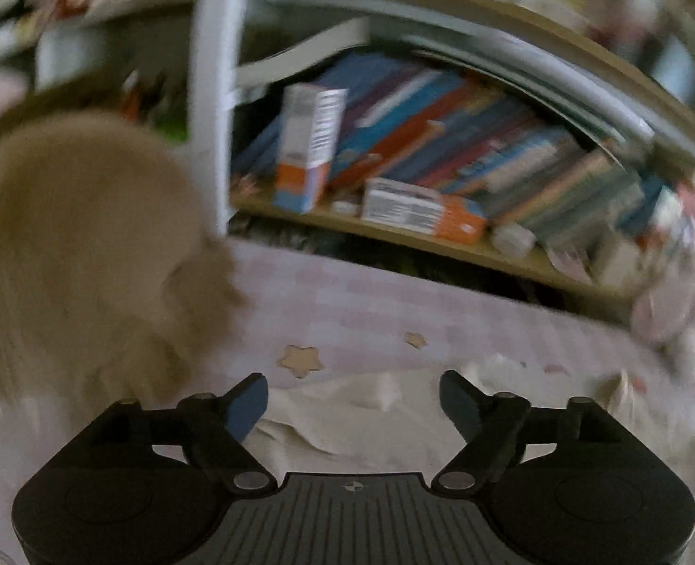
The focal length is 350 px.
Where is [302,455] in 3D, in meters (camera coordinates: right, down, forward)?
(-0.031, 0.115, 0.212)

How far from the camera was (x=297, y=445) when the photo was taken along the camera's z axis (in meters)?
0.218

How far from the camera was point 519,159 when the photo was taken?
1.297 feet

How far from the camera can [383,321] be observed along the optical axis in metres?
0.332

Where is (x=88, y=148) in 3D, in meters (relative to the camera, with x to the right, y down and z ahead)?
(-0.193, -0.101, 0.194)

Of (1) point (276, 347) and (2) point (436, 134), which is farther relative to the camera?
(2) point (436, 134)

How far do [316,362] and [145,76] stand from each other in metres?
0.653

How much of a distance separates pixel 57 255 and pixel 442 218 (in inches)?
15.02

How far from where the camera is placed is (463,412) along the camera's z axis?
113 millimetres

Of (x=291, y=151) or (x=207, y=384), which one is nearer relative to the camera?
(x=207, y=384)

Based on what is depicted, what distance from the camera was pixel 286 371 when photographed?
0.876ft

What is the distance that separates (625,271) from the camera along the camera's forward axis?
1.313 feet

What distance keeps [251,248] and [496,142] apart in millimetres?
325

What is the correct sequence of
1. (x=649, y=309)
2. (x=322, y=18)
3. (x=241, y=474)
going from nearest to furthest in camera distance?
(x=241, y=474), (x=649, y=309), (x=322, y=18)

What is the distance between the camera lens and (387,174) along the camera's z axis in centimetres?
43.0

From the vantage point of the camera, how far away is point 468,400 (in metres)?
0.110

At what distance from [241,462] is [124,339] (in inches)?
7.62

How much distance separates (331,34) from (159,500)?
1.332 ft

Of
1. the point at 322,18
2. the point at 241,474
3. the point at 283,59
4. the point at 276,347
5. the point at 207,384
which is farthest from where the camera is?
the point at 322,18

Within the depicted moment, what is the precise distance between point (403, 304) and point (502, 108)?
27.1 cm

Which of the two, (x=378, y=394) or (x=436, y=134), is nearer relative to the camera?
(x=378, y=394)

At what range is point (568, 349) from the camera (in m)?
0.338

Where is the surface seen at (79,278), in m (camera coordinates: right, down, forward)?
(-0.177, -0.004, 0.182)
